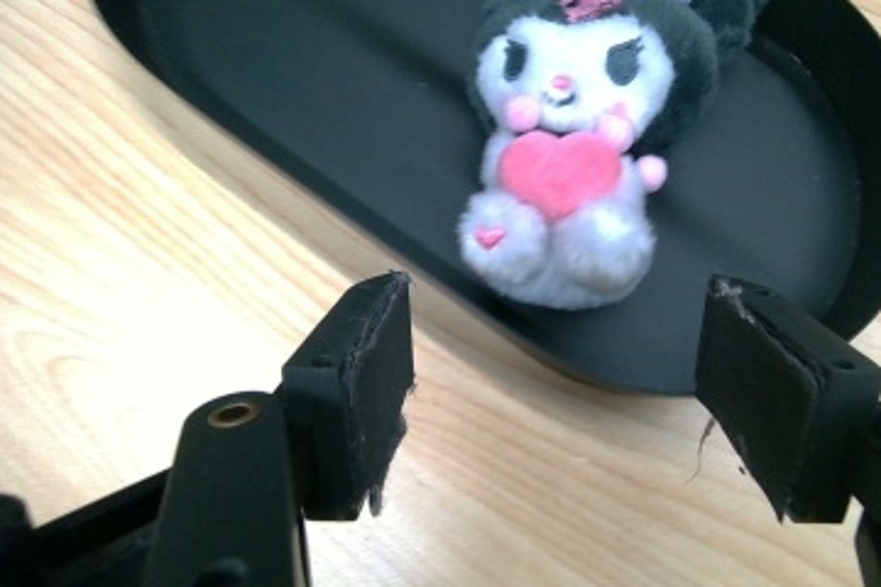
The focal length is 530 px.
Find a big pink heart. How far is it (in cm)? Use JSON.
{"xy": [559, 169], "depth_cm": 14.0}
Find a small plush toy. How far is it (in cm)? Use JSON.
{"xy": [595, 79], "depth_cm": 14.7}
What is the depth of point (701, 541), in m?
0.17
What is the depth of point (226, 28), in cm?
19.9
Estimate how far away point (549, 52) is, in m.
0.15
